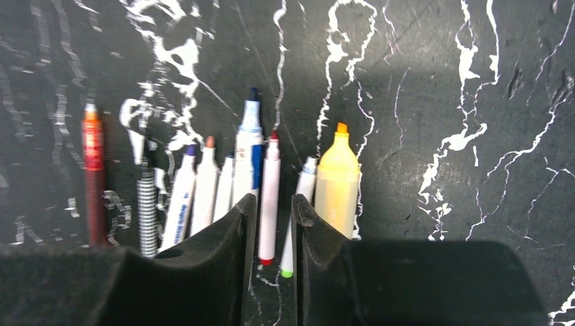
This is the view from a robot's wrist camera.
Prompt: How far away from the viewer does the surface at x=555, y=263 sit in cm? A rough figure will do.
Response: Roughly 16cm

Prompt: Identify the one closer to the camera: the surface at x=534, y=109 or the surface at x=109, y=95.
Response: The surface at x=534, y=109

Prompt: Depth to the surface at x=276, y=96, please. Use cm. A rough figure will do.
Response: Roughly 17cm

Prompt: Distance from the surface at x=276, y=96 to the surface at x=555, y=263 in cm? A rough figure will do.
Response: Roughly 18cm

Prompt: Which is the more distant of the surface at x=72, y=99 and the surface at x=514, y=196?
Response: The surface at x=72, y=99

